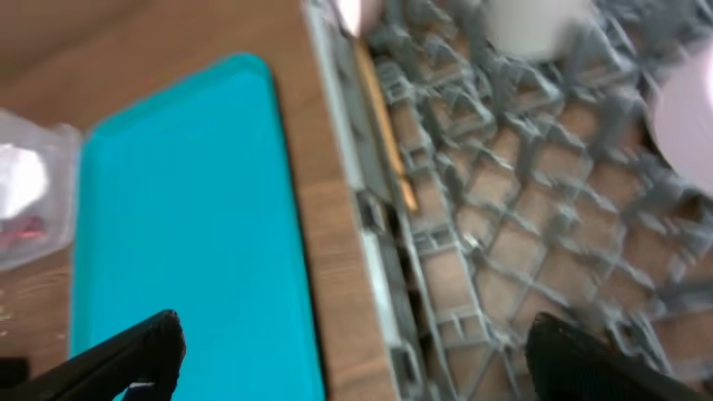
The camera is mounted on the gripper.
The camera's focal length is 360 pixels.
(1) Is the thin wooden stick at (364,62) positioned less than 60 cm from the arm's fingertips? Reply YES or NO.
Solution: YES
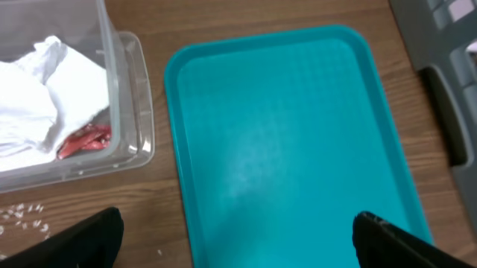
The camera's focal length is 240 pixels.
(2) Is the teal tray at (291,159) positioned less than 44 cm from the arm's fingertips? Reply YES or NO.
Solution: YES
